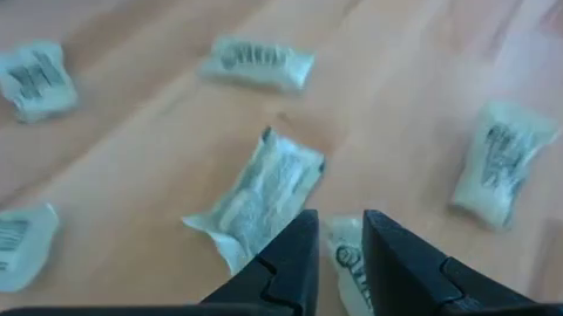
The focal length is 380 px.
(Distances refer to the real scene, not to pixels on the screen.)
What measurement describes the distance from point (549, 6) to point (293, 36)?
6.49 inches

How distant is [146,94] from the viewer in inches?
7.44

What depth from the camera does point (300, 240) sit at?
0.275 ft

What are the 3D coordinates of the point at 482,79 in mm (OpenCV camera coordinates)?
(104, -41, 189)

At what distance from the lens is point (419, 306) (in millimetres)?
62

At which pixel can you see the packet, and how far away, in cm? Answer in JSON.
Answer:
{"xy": [347, 267], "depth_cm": 12.0}

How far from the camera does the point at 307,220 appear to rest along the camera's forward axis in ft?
0.321

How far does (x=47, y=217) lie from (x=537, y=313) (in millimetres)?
155

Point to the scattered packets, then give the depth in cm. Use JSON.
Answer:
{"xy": [262, 185], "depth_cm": 14.6}

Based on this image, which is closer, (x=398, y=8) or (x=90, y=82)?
(x=90, y=82)

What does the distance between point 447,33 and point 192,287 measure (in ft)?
0.619

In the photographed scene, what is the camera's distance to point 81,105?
18.6 cm

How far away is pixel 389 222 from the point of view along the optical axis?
9.3 cm

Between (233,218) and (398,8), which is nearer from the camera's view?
(233,218)

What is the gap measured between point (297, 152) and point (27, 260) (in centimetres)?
10.1

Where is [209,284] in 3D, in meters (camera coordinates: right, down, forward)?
(-0.024, 0.043, 0.131)

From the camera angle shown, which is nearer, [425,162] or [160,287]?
[160,287]

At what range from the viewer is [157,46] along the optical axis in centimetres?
21.2

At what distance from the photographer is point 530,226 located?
139 mm
